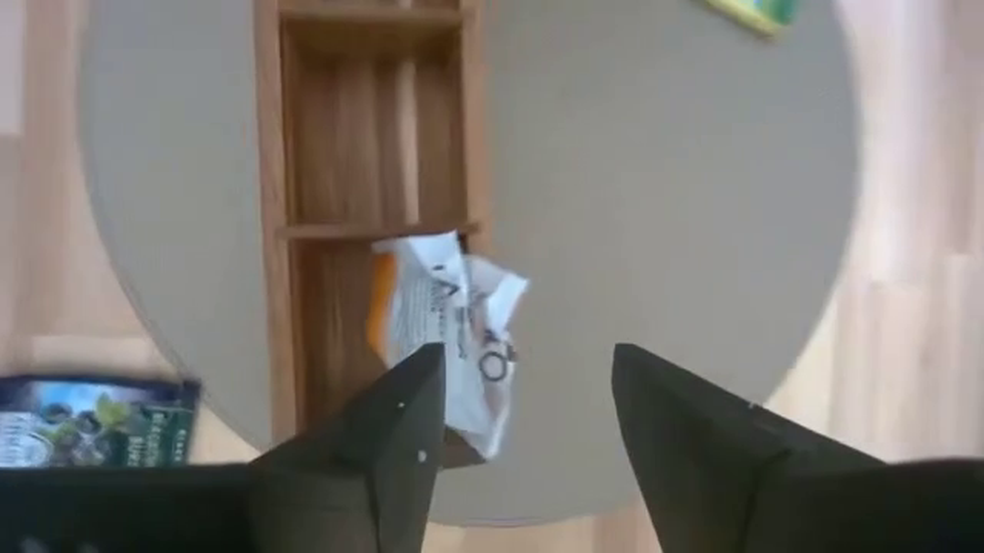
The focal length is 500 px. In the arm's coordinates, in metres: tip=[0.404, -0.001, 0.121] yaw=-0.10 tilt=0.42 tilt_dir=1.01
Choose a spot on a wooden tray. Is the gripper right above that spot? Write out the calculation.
Wooden tray: pixel (332, 169)
Spot straight below the gripper: (492, 340)
Offset right in the image ≈ -0.056 m
Offset up in the image ≈ 0.066 m
Image right, in the arm's axes = (cos(yaw), sin(yaw)) = (cos(-0.10), sin(-0.10)) = (0.995, -0.100)
Image up, in the arm's axes = (-sin(yaw), cos(yaw)) = (0.100, 0.995)
Move = offset right × image right + offset up × image up = -0.056 × (0.995, -0.100) + 0.066 × (0.100, 0.995) = (-0.049, 0.071) m
Target = tip + move = (0.404, -0.001) + (-0.049, 0.071) = (0.355, 0.070) m
Length of the move = √((-0.049)² + 0.071²) = 0.086 m
Lined up (within 0.02 m)? 0.086 ≥ 0.02, so no
